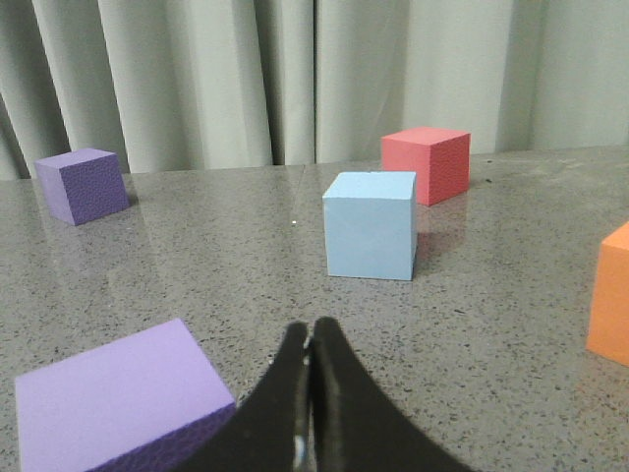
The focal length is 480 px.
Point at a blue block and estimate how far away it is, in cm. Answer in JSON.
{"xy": [368, 206], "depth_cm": 32.6}
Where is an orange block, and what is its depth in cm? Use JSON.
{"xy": [607, 338], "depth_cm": 24.6}
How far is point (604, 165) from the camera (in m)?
0.536
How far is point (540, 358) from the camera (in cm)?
25.2
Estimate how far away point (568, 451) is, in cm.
19.9
